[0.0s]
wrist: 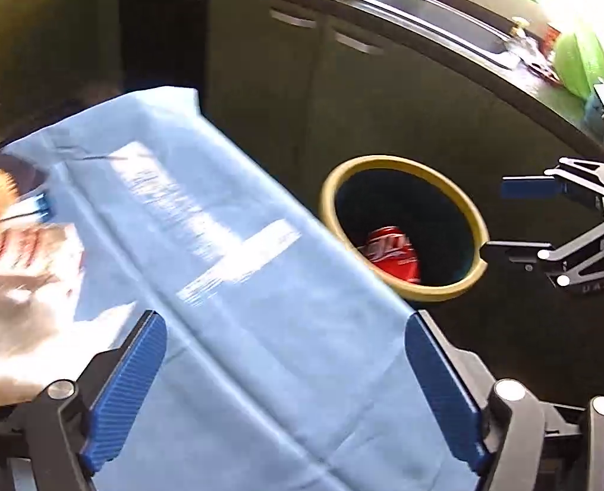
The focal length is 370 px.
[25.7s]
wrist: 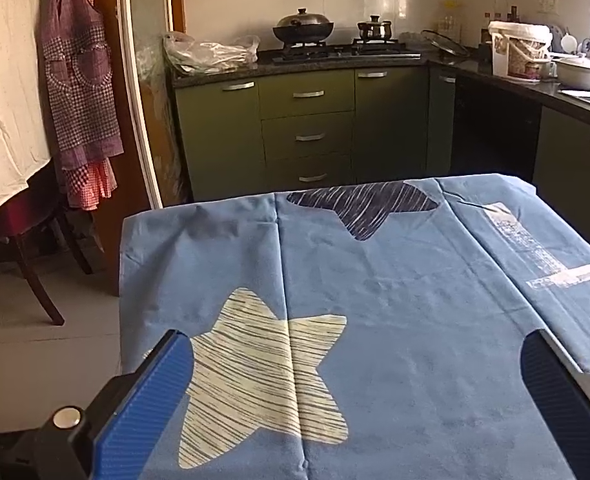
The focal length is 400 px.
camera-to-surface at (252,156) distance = 195.2 cm
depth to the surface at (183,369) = 10.9 cm
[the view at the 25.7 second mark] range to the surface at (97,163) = 126.6 cm
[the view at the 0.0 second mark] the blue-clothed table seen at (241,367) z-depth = 24.8 cm
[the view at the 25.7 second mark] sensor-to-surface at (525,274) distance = 42.4 cm
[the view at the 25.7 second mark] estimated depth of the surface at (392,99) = 187.3 cm
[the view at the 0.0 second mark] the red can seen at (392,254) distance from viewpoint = 50.3 cm
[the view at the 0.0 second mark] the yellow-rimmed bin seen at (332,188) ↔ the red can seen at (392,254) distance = 13.6 cm
